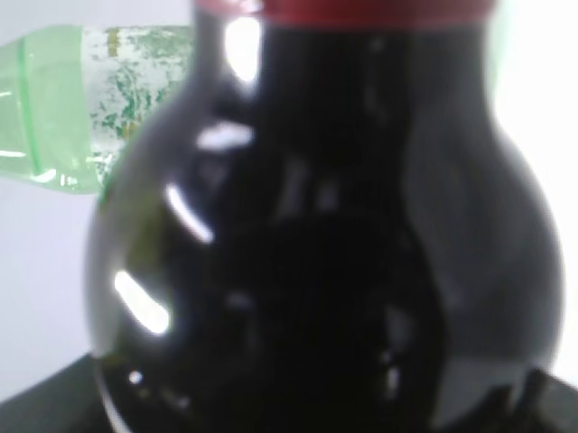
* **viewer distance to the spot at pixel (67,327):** 44cm
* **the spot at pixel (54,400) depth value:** 7cm
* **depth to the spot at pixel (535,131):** 16cm
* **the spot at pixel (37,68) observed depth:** 15cm
